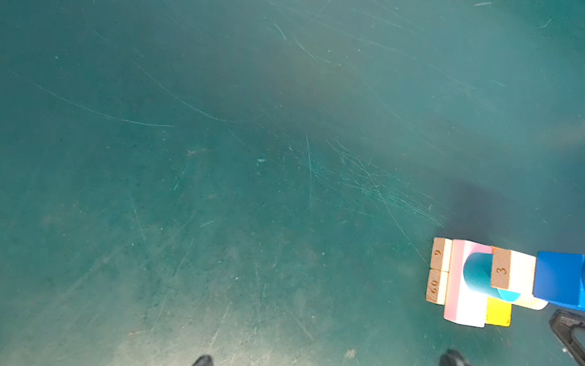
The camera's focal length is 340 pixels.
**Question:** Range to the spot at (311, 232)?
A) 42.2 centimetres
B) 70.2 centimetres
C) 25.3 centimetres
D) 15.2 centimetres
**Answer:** C)

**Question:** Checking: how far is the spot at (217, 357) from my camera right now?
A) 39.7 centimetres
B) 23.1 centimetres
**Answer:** B)

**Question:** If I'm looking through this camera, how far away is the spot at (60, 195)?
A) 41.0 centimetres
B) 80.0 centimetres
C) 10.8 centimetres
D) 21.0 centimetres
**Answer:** D)

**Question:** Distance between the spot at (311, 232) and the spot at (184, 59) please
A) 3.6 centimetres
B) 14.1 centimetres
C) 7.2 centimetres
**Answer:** B)

